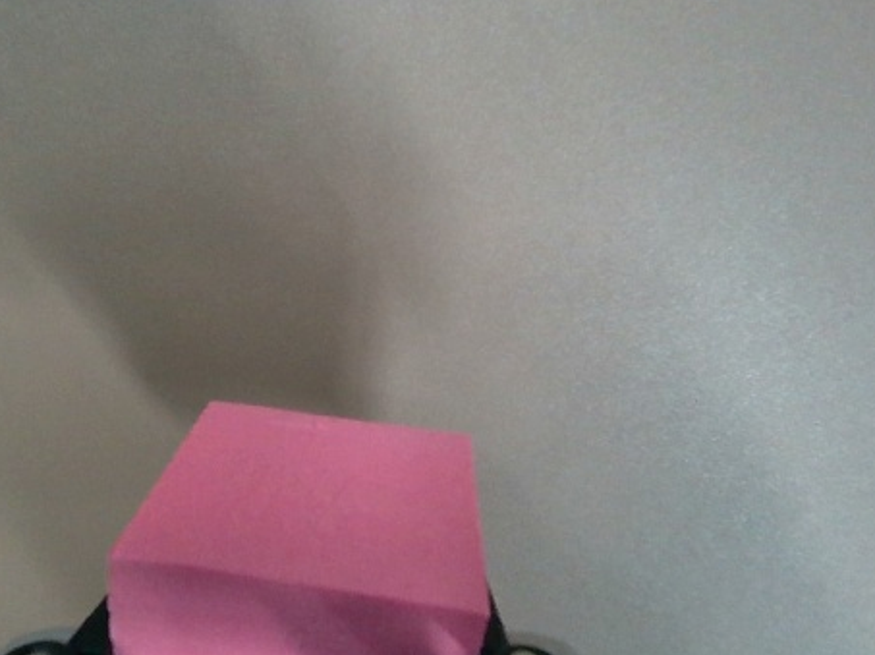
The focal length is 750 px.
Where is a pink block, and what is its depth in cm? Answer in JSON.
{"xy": [298, 598], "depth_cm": 11.4}
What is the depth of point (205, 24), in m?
0.20
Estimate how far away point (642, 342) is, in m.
0.21
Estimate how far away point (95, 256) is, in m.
0.22
